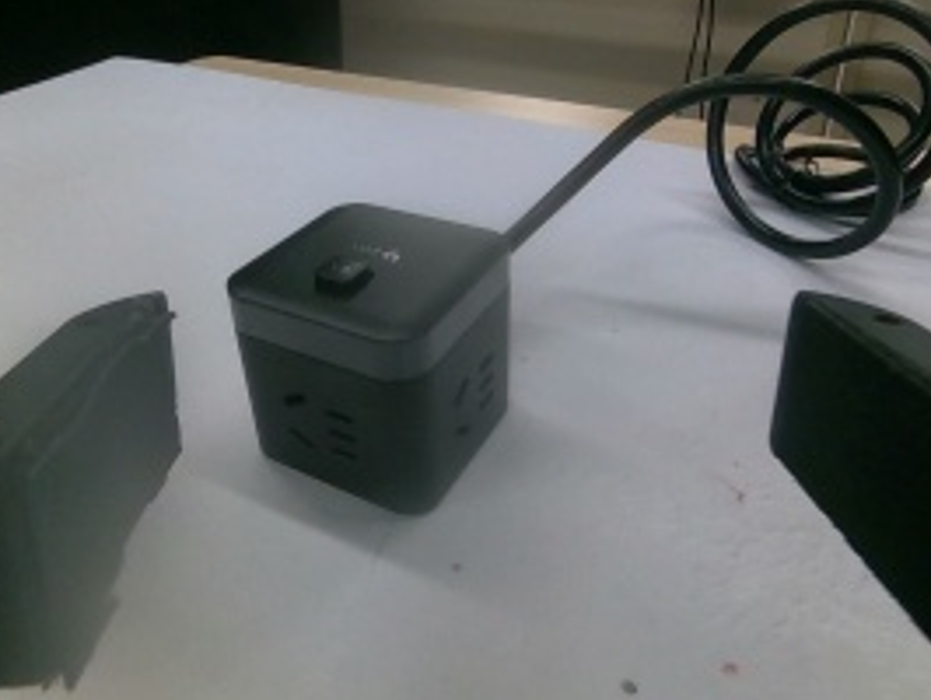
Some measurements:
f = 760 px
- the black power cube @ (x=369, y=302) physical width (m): 0.073
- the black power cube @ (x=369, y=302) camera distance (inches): 7.1
